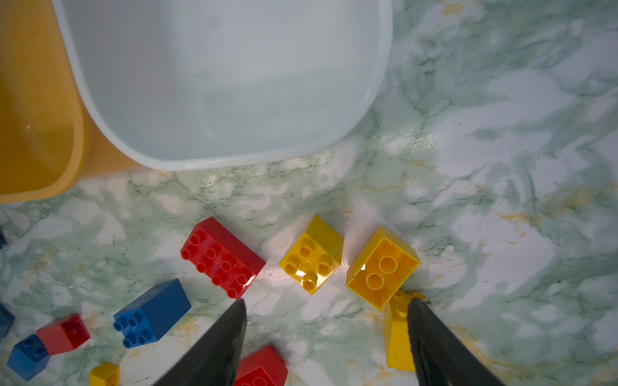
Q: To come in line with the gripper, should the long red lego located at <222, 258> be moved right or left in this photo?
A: right
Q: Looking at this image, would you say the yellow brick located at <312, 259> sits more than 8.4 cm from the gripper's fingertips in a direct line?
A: Nope
